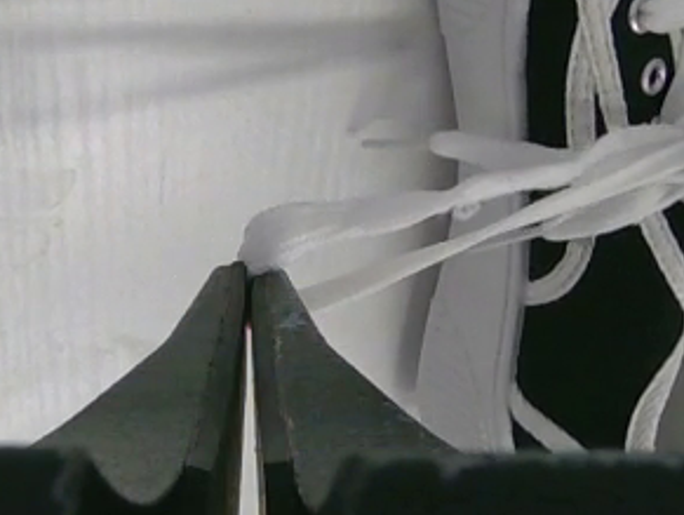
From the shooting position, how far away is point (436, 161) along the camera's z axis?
0.877 feet

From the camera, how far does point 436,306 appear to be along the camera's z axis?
28.6 cm

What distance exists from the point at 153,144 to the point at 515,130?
0.290 ft

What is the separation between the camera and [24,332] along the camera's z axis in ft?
0.719

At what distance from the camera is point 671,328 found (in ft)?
0.777

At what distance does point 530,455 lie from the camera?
3.5cm

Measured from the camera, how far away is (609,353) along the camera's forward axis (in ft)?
0.798

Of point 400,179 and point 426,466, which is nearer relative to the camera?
point 426,466

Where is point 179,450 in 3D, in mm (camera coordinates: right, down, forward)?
(-14, 16, 78)

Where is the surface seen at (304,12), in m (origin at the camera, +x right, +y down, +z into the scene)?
(-0.009, -0.059, 0.218)

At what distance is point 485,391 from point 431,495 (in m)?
0.244

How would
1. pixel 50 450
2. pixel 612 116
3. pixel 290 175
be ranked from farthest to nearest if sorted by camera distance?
pixel 290 175, pixel 612 116, pixel 50 450

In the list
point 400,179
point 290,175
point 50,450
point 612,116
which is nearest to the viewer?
point 50,450

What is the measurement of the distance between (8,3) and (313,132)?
87 mm

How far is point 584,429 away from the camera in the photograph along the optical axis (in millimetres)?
256

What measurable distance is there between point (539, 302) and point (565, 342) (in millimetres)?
12

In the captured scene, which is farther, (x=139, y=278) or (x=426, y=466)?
(x=139, y=278)

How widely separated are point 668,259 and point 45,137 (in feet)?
0.486

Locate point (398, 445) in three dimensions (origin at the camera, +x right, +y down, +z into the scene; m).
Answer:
(0.005, 0.016, 0.081)

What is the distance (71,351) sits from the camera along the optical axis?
22.9cm

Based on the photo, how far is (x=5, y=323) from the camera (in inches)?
8.45

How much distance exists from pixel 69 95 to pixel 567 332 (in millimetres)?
139

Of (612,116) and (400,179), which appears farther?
(400,179)
